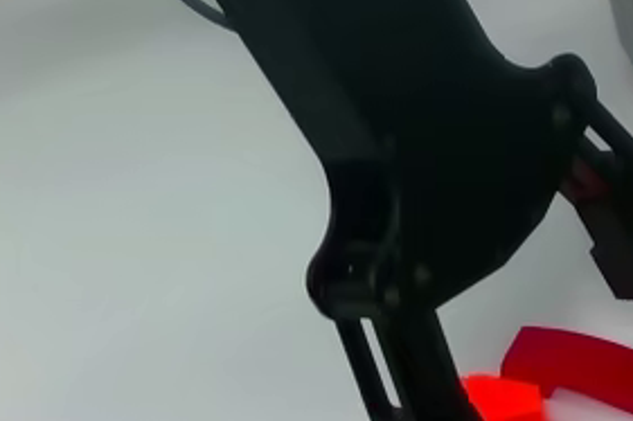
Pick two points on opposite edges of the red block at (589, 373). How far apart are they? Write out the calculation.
Actual span ≈ 1.8 cm
Endpoints: (584, 395), (598, 338)
Apparent span = √((598 - 584)² + (395 - 338)²) = 59 px
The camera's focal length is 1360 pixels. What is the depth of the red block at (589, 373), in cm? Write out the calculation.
Depth = focal length × actual span / apparent span = 1360 × 1.8 / 59 = 41.5 cm
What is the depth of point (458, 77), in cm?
29.0
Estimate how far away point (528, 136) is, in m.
0.30
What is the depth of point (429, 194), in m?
0.29
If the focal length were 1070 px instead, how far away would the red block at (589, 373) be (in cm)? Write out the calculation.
Depth = focal length × actual span / apparent span = 1070 × 1.8 / 59 = 32.6 cm
